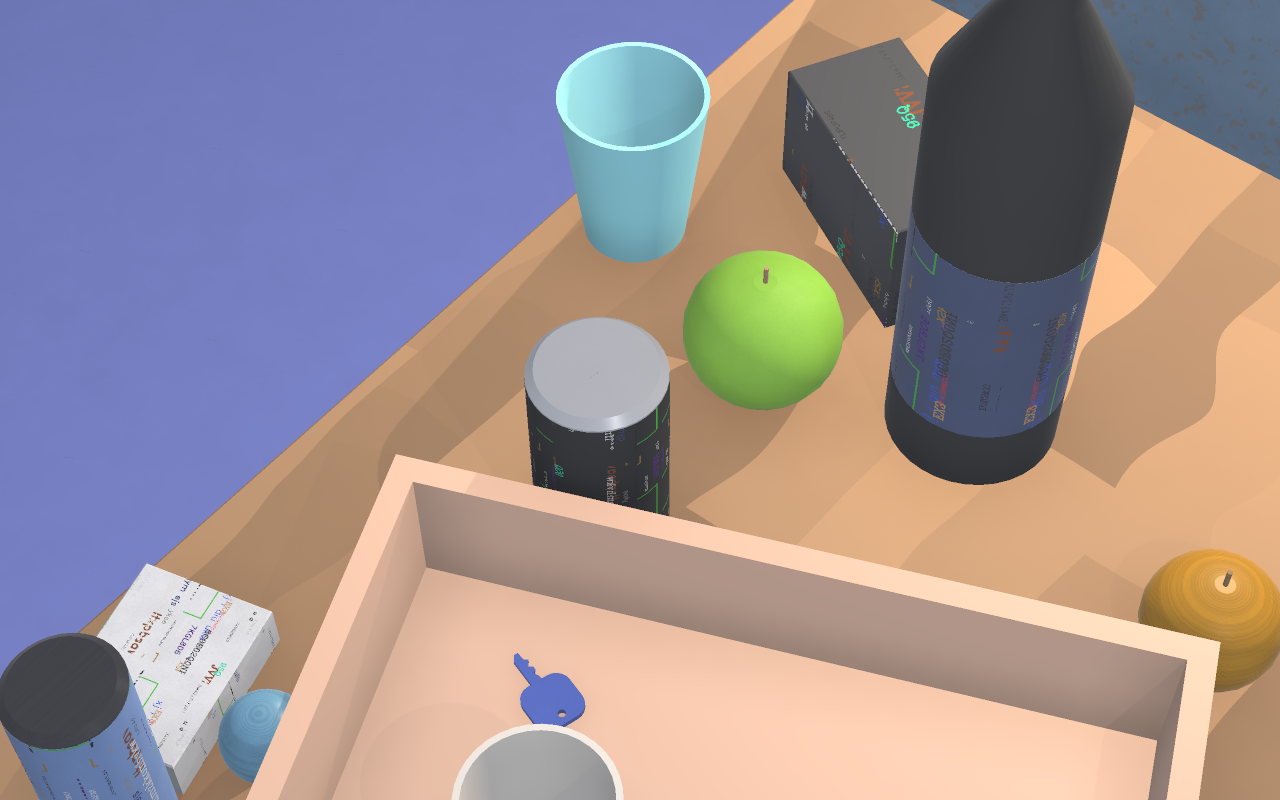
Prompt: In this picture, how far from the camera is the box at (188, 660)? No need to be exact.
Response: Somewhere near 99 centimetres.

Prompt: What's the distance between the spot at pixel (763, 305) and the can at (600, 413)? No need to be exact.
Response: About 14 centimetres, straight-line.

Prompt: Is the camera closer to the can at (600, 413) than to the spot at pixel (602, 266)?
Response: Yep.

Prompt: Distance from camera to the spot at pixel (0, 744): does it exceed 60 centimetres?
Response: Yep.

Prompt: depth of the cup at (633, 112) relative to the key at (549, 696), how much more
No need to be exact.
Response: Close to 16 centimetres.

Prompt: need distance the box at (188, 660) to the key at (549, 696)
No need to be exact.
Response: Roughly 17 centimetres in a straight line.

